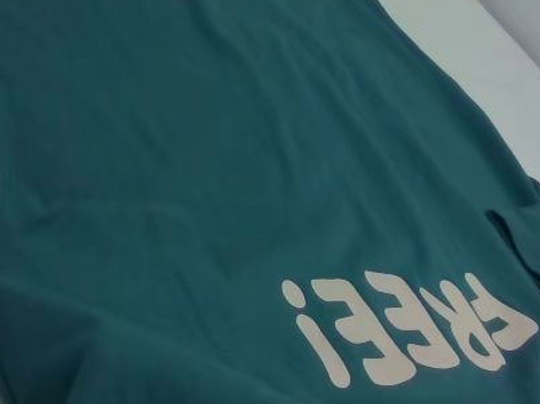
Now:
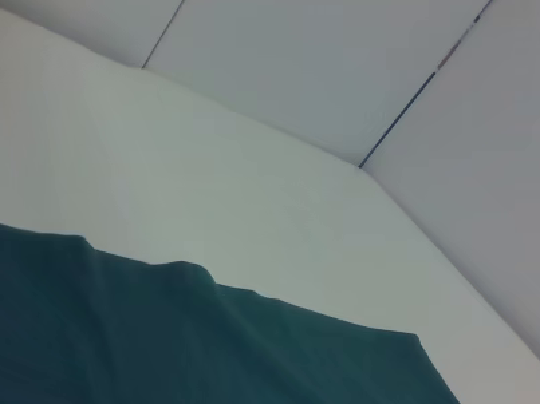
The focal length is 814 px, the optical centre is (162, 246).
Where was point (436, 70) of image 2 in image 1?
out of view
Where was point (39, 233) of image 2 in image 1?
out of view
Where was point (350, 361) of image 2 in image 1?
out of view
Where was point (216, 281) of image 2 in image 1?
out of view
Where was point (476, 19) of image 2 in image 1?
out of view
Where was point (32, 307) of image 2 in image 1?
out of view
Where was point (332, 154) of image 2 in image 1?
out of view
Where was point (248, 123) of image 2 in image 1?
out of view
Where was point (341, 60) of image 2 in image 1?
out of view
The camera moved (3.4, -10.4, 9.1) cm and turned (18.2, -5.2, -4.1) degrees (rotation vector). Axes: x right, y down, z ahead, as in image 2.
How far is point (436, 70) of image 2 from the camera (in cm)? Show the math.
In image 1: out of view, so can't triangulate
Depth by eye ≈ 105.7 cm
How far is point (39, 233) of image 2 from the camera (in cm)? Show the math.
In image 1: out of view, so can't triangulate
Depth by eye ≈ 49.4 cm
